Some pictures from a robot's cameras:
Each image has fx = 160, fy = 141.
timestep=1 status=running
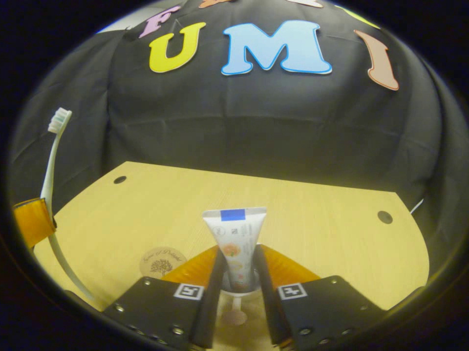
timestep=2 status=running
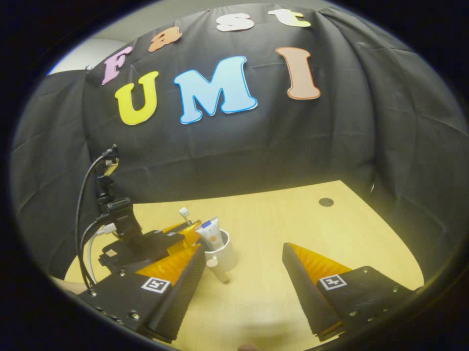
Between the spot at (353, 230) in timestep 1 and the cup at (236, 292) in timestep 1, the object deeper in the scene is the spot at (353, 230) in timestep 1.
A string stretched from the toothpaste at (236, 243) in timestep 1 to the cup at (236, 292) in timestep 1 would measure 7.0 cm.
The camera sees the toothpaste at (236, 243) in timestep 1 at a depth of 11.3 cm.
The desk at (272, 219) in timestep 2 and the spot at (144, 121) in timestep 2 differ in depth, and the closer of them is the desk at (272, 219) in timestep 2.
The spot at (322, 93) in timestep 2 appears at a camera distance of 49.2 cm.
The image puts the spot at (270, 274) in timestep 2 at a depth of 25.2 cm.
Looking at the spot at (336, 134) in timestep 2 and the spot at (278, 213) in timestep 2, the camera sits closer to the spot at (278, 213) in timestep 2.
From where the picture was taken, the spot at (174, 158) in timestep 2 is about 68.9 cm away.
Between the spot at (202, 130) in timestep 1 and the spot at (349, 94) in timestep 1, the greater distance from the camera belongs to the spot at (202, 130) in timestep 1.
